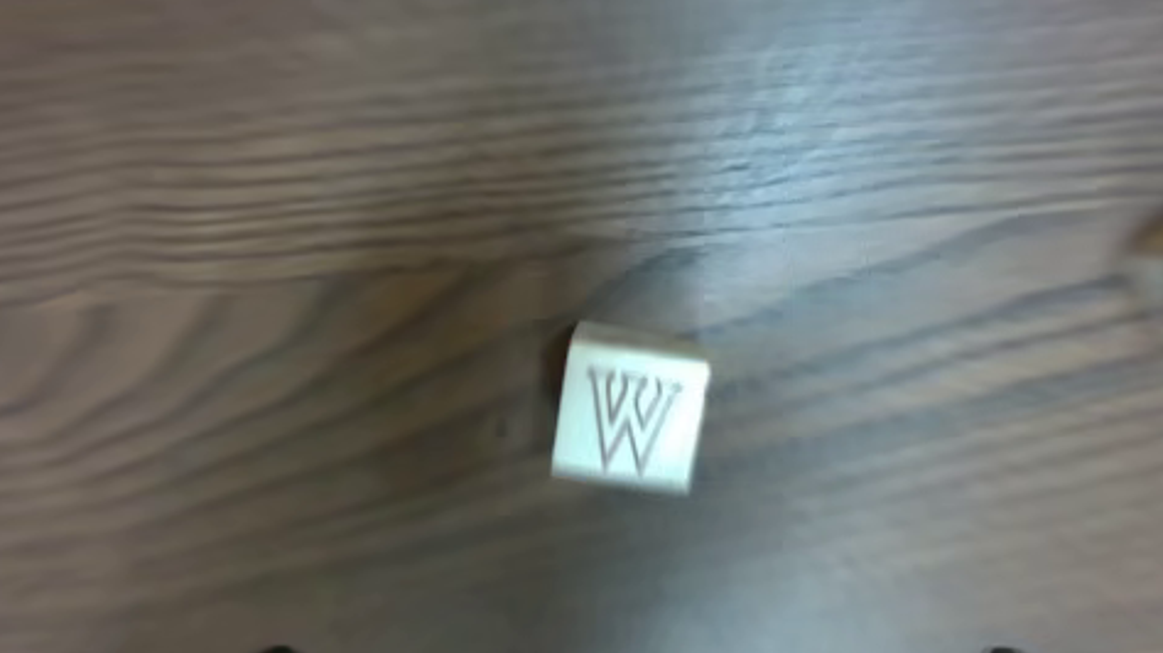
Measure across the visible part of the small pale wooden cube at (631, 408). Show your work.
Actual size ≈ 3.0 cm
Edge pixels: (562, 397), (700, 420)
Size in the image = √((700 − 562)² + (420 − 397)²) = 140 px
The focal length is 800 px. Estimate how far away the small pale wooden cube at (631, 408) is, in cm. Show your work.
Distance = focal length × actual size ÷ size in the image = 800 × 3.0 ÷ 140 = 17.1 cm
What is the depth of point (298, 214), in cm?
19.1
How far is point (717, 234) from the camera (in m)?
0.191
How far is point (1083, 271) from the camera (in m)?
0.193
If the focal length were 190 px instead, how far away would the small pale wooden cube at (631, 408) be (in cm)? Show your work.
Distance = focal length × actual size ÷ size in the image = 190 × 3.0 ÷ 140 = 4.1 cm
